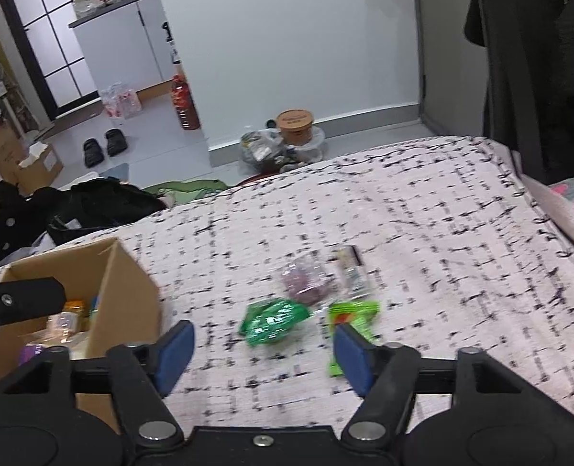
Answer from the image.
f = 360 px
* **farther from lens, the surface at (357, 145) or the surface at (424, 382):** The surface at (357, 145)
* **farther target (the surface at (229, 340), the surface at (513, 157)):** The surface at (513, 157)
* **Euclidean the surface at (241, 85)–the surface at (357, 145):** 0.500 m
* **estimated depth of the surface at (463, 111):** 1.097 m
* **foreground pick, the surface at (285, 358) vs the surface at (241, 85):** The surface at (285, 358)
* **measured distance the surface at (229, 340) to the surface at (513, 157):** 0.390 m
